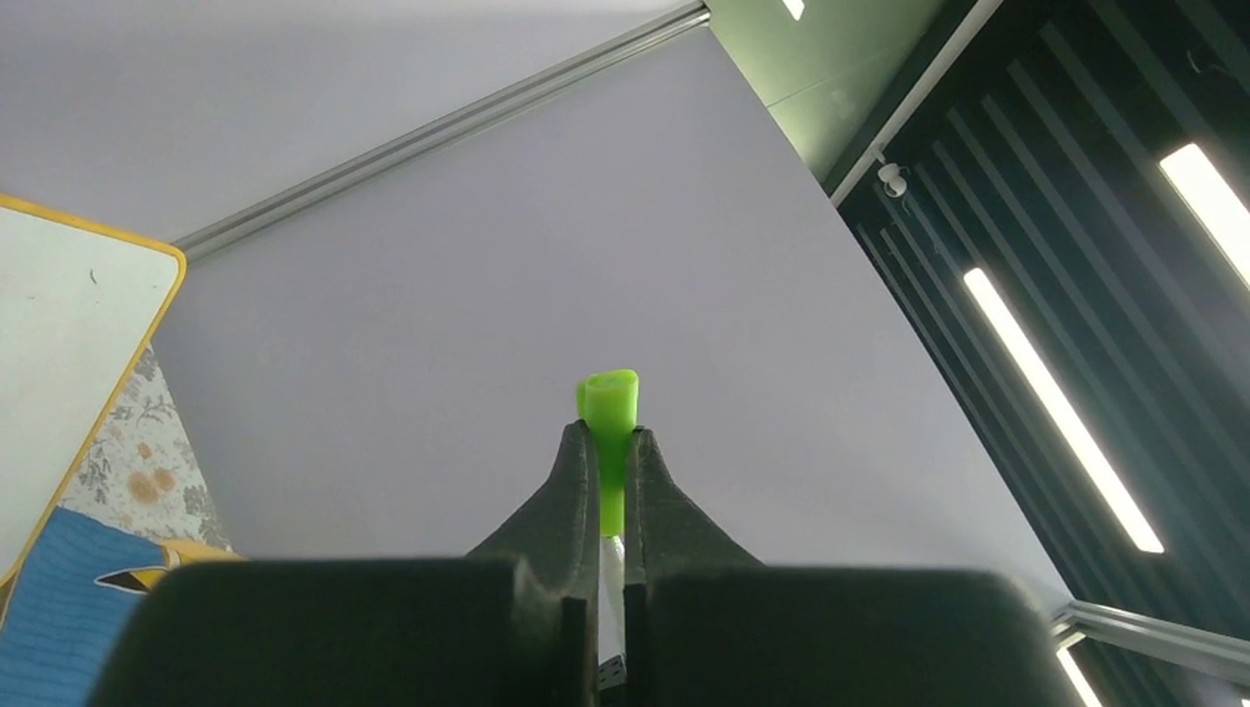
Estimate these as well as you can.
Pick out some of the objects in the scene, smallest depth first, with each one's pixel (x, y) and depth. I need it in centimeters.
blue fabric: [59, 628], 48.5 cm
floral cloth: [140, 475], 68.5 cm
white security camera: [895, 184], 237.6 cm

